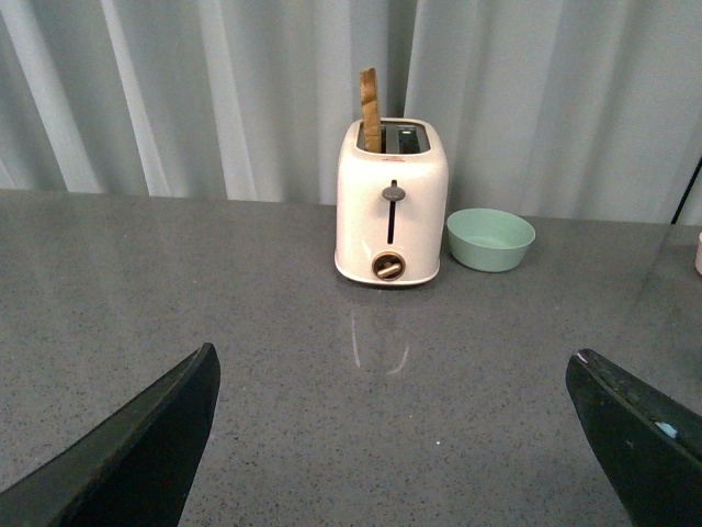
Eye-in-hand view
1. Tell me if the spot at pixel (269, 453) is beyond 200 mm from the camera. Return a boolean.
True
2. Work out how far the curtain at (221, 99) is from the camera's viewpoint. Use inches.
26.9 in
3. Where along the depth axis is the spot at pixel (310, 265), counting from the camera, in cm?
60.7 cm
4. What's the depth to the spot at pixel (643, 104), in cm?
64.0 cm
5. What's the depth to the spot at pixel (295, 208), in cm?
77.8 cm
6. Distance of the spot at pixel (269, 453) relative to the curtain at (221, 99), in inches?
21.6 in
